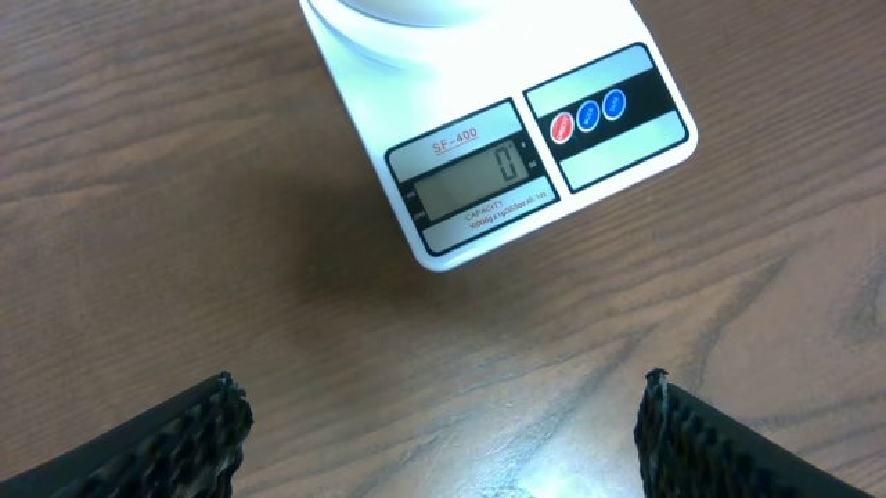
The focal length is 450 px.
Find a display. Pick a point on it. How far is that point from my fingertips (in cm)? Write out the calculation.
Where the fingertips would meet: at (442, 408), depth ≈ 9.5 cm
Display: at (490, 172), depth ≈ 21.2 cm
Forward = object depth - fingertip depth = 21.2 - 9.5 = 11.7 cm
Right of the fingertips ≈ 2.1 cm
Down from the fingertips ≈ -7.0 cm
Straight-line distance = √(forward² + right² + down²) = √(11.7² + 2.1² + (-7.0)²) = 13.8 cm
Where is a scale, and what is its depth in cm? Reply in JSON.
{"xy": [515, 104], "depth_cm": 21.6}
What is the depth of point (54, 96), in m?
0.239
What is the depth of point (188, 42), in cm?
24.5
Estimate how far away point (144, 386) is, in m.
0.211
